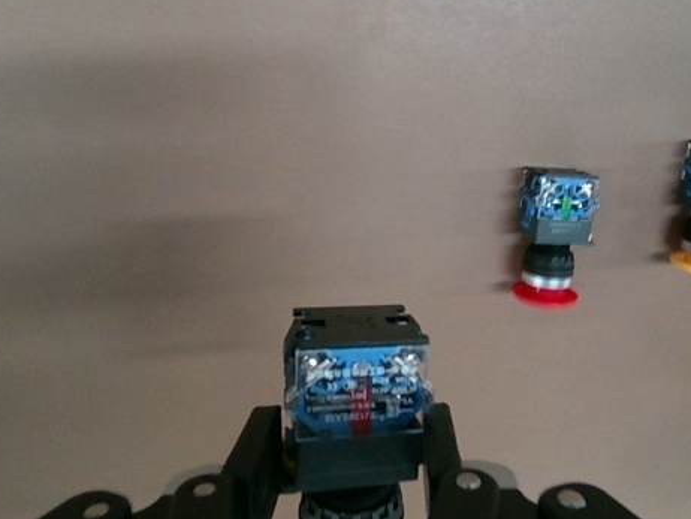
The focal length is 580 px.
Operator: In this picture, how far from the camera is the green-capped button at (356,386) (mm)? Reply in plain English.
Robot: Close to 150 mm.
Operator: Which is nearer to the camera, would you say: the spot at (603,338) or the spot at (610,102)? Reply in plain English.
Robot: The spot at (610,102) is closer to the camera.
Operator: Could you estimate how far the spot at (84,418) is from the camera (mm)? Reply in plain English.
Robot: Somewhere near 359 mm.
